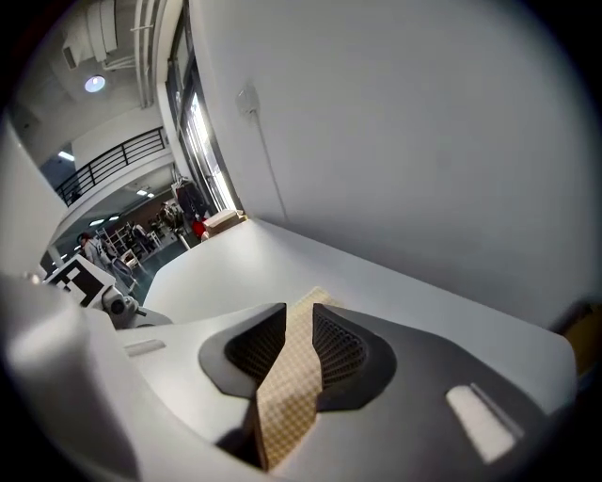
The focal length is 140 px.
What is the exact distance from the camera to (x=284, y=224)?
0.63 meters

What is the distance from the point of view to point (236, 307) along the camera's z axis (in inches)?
10.25

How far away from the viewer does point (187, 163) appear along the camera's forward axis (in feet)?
9.36

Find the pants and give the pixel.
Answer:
[290, 377]

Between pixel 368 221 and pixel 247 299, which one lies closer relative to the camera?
pixel 247 299

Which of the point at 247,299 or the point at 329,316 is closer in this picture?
the point at 329,316

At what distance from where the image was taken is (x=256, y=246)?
1.592 feet

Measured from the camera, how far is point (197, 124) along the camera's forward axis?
1490mm

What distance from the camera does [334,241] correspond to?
471 millimetres

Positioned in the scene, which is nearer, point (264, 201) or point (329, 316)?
point (329, 316)

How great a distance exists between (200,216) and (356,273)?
361.5cm

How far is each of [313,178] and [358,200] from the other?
14.9cm

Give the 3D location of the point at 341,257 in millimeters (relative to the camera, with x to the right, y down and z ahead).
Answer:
(95, 47, 328)

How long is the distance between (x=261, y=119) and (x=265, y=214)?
42.1 centimetres

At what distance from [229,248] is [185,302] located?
0.27m

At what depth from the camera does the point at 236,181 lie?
0.73m

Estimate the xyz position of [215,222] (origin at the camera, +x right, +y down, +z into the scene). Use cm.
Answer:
(-50.8, -8.8, 76.7)

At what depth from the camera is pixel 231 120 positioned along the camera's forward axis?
0.50 m
